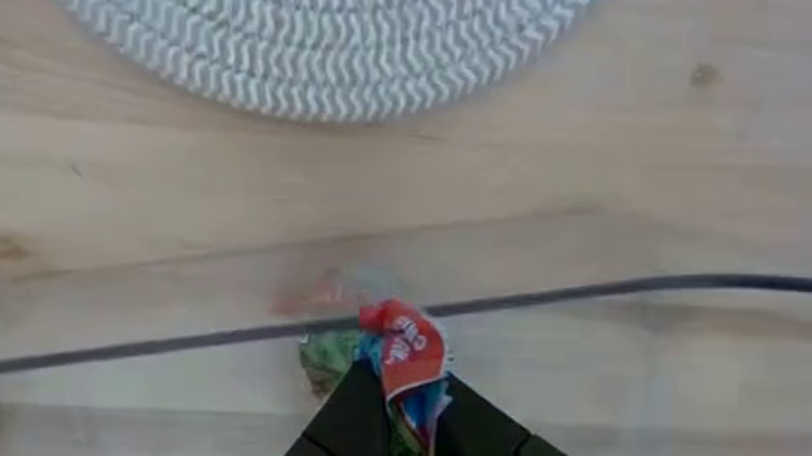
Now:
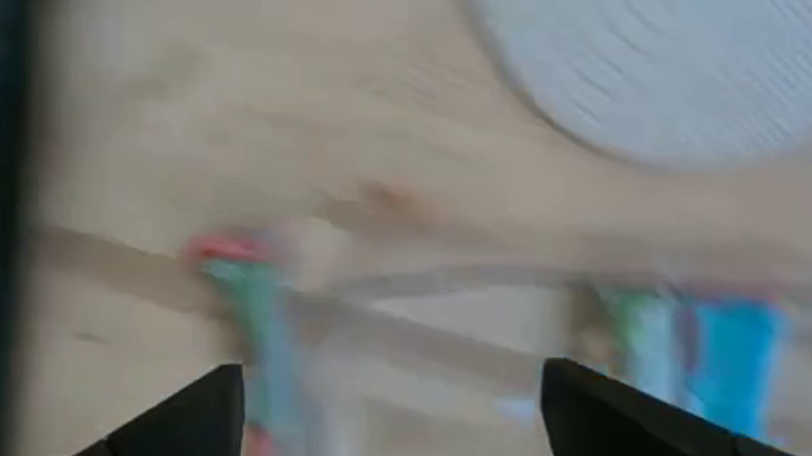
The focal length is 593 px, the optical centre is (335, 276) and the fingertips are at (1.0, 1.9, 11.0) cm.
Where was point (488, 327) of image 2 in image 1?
[188, 395]
